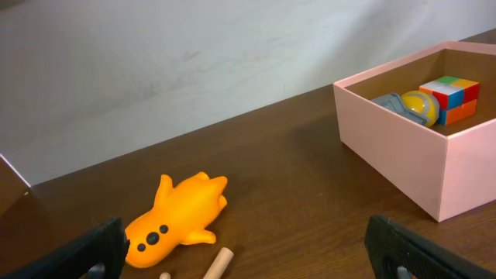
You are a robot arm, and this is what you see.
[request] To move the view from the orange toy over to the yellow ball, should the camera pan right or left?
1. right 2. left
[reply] 1. right
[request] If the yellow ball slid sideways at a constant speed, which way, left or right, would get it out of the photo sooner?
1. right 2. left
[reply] 1. right
